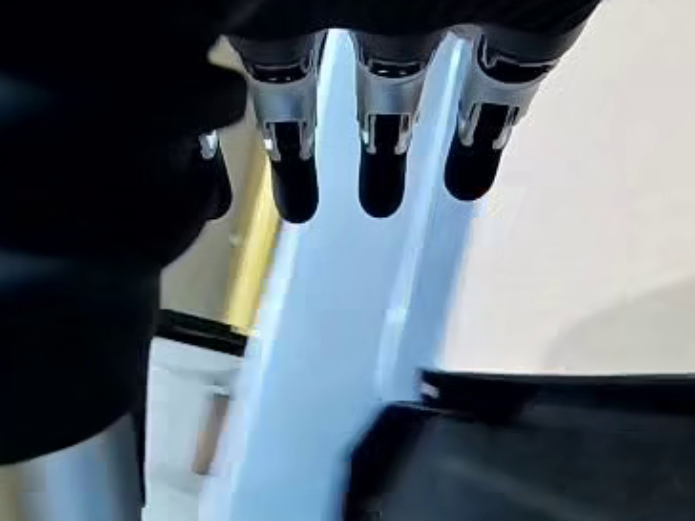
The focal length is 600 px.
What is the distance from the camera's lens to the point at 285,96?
12.8cm

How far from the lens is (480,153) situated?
14.2cm

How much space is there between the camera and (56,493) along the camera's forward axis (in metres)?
0.070

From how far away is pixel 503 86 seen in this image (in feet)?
0.383

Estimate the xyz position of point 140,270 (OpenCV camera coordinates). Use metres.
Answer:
(-0.021, 0.001, 0.060)

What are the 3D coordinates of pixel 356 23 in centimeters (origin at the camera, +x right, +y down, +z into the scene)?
(0.1, -3.0, 7.8)

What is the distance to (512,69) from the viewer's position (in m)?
0.107

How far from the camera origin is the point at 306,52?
10.6cm

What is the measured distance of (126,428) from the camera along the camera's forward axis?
0.072 m

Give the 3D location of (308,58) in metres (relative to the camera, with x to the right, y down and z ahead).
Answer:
(-0.007, -0.037, 0.116)

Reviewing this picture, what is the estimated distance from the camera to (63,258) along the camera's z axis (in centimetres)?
5.5

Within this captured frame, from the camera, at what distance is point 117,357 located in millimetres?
64
